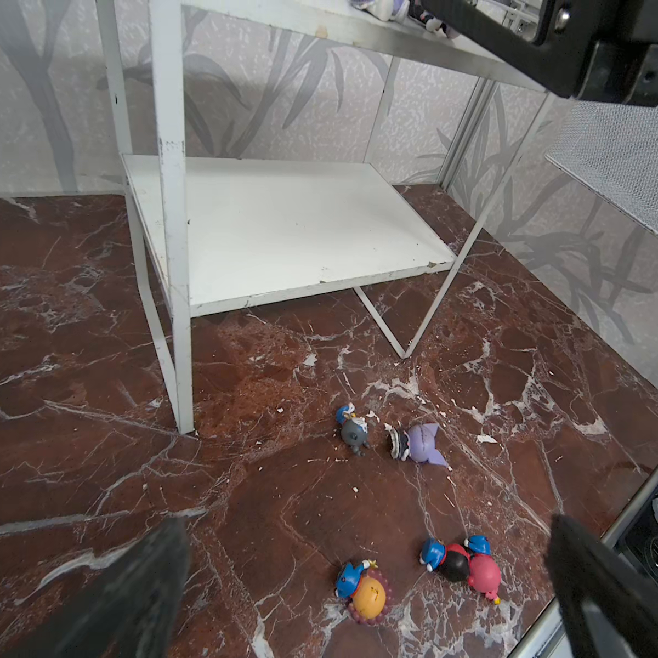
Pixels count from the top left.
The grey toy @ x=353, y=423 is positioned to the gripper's left.
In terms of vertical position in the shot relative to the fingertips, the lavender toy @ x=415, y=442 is further up.
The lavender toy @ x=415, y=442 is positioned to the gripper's right.
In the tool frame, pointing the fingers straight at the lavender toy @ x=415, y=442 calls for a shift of 2.2 inches to the right and 7.8 inches down.
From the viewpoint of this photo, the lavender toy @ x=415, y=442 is 15.9 inches away.
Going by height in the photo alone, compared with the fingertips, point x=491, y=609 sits lower.
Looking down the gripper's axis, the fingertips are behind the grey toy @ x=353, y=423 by 9.8 inches.
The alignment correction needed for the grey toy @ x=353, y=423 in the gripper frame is 0.5 inches to the left and 6.9 inches down.
